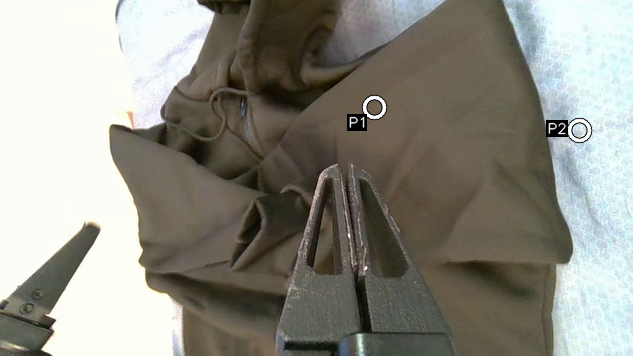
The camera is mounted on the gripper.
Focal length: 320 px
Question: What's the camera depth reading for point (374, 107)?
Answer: Roughly 28.4 cm

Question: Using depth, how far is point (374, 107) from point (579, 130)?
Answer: Roughly 16.1 cm

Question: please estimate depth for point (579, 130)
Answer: Roughly 24.6 cm

